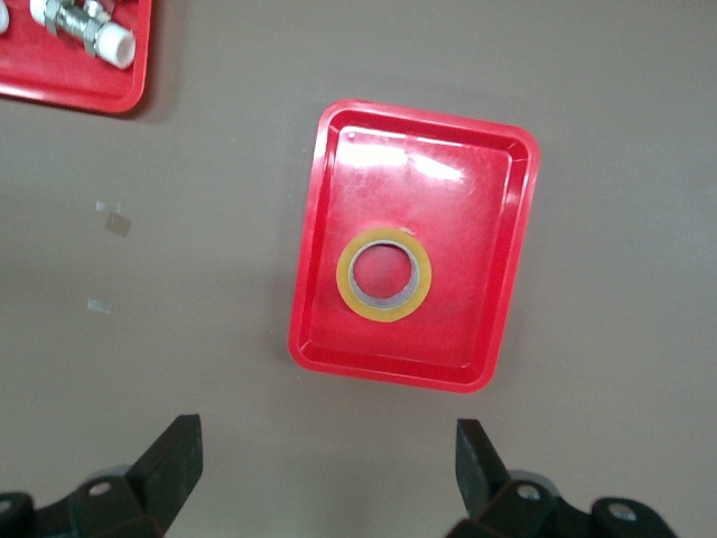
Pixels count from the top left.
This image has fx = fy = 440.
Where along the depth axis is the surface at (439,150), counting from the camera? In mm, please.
532 millimeters.
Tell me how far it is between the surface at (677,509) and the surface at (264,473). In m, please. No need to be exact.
0.58 meters.
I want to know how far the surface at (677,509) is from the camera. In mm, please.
607 millimeters.
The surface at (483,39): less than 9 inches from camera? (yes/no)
No.
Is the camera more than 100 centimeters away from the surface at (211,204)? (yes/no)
No.
